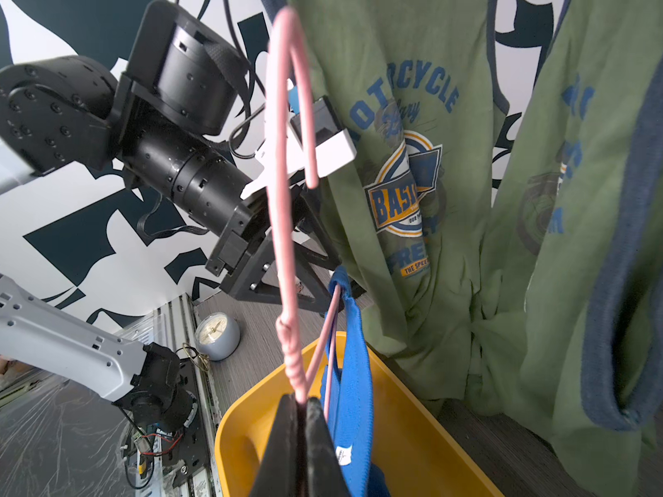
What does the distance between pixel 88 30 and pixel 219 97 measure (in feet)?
1.433

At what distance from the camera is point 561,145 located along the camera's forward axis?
0.311 meters

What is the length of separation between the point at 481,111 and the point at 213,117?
1.116 feet

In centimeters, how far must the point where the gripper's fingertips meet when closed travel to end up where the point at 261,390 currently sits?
36.7

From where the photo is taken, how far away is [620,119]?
135mm

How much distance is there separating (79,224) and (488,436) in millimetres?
784

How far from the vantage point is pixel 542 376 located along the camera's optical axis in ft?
0.755

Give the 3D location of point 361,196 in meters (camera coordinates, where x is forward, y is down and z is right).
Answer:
(0.310, -0.054, 0.032)

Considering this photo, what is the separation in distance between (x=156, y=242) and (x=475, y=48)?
67.9 centimetres

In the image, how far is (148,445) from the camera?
42.8cm

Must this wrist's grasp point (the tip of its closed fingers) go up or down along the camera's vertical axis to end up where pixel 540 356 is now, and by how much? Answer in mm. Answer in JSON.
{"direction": "down", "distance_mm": 26}

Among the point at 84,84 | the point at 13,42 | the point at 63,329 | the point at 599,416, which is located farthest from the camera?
the point at 13,42

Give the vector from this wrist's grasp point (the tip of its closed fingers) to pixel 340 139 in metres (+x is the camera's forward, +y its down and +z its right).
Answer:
(0.099, -0.122, 0.012)

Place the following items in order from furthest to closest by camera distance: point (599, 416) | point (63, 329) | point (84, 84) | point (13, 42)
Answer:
point (13, 42), point (63, 329), point (84, 84), point (599, 416)

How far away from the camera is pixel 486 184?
41.3cm

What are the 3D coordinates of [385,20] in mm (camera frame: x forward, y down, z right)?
(282, -210, 52)

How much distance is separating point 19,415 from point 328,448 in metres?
0.873

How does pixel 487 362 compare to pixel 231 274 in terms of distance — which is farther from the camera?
pixel 487 362

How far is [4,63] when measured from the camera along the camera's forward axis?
0.385m

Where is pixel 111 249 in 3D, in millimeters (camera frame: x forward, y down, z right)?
(581, 1, -490)

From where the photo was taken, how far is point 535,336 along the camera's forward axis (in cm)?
23.0

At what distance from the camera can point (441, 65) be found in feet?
1.125

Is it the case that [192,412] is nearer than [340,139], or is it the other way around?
[340,139]

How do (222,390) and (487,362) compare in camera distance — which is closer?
(487,362)

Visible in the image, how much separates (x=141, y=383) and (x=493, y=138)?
0.582 metres

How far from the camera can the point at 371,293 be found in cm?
36.3

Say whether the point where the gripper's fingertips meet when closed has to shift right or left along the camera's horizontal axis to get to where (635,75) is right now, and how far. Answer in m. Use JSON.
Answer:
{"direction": "right", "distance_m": 0.134}
